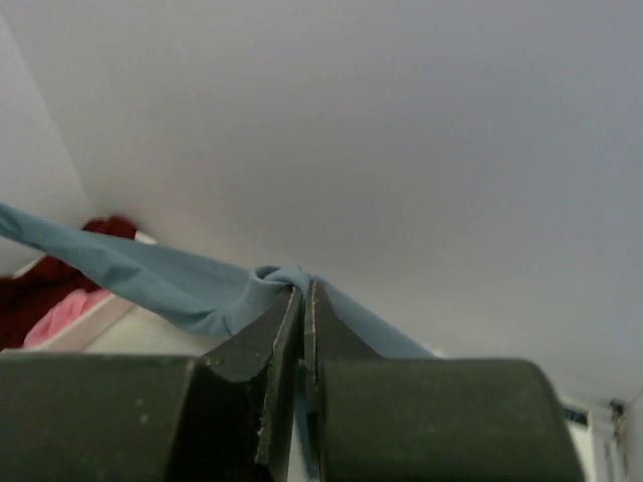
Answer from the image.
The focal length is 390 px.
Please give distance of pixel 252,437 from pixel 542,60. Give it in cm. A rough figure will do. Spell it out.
Fifty-two centimetres

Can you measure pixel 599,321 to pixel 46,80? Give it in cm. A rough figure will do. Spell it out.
One hundred ten centimetres

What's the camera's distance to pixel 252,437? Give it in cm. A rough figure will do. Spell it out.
Six centimetres

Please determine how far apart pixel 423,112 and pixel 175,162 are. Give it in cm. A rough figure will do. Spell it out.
Fifty centimetres

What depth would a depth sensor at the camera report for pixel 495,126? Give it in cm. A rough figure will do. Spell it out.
Fifty centimetres

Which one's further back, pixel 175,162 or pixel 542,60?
Pixel 175,162

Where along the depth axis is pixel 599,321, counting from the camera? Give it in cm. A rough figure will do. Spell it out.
Sixty centimetres

